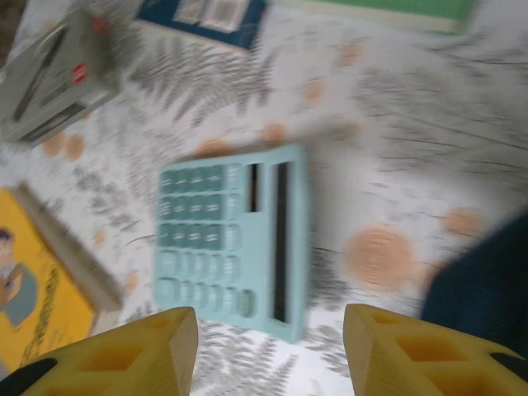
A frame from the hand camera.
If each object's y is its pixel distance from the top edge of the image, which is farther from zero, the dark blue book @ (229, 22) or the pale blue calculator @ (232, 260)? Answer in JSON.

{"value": "the pale blue calculator"}

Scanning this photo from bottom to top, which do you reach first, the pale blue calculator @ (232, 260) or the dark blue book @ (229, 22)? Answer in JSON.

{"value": "the pale blue calculator"}

